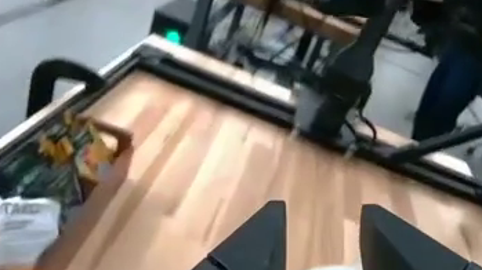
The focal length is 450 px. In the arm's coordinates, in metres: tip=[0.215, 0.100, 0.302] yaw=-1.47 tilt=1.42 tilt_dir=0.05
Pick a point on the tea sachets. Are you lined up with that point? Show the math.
Tea sachets: at (4, 225)
Spot straight below the gripper: below the picture
Offset right in the picture: about -0.178 m
Offset up in the picture: about 0.185 m
Picture right, in the arm's axes = (cos(yaw), sin(yaw)) = (cos(-1.47), sin(-1.47)) = (0.101, -0.995)
Picture up, in the arm's axes = (-sin(yaw), cos(yaw)) = (0.995, 0.101)
Move = offset right * picture right + offset up * picture up = -0.178 * (0.101, -0.995) + 0.185 * (0.995, 0.101) = (0.166, 0.196) m
Goal = tip + move = (0.215, 0.100) + (0.166, 0.196) = (0.381, 0.296) m
Distance to move = sqrt(0.166^2 + 0.196^2) = 0.257 m
Lined up (within 0.02 m)? 0.257 >= 0.02, so no
